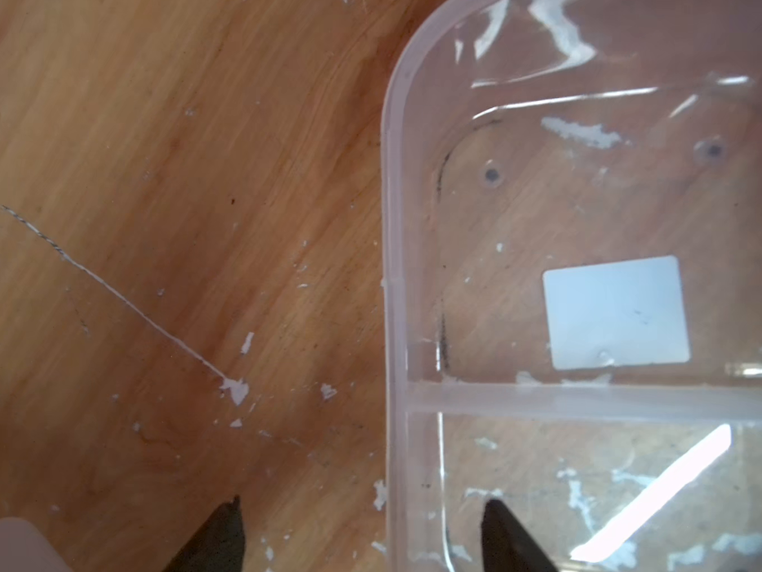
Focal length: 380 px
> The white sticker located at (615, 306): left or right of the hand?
right
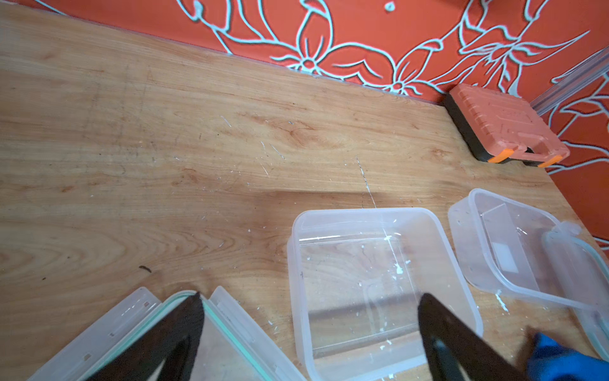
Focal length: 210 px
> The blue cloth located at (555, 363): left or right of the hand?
right
